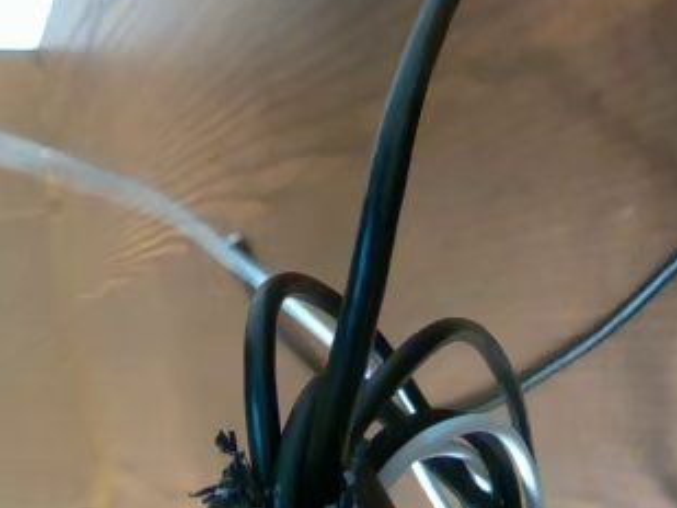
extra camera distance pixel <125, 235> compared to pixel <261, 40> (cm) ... 25.9
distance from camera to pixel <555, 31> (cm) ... 22.0
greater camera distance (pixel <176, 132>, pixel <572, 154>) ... pixel <176, 132>
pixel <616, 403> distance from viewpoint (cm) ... 21.8
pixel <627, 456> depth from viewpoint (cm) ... 21.7
